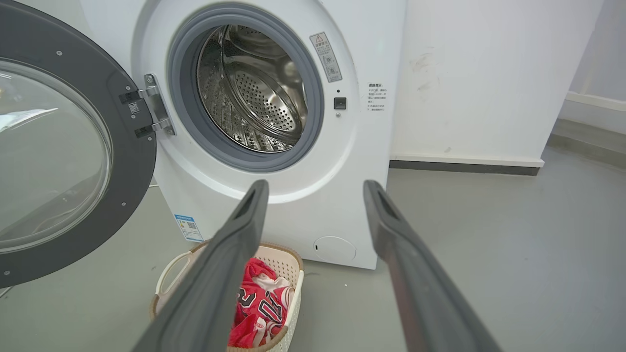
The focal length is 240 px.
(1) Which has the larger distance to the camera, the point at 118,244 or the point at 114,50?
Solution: The point at 118,244.
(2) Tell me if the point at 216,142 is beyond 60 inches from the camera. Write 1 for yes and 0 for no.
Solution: 0
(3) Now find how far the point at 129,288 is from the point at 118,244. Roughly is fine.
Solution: About 10 inches.
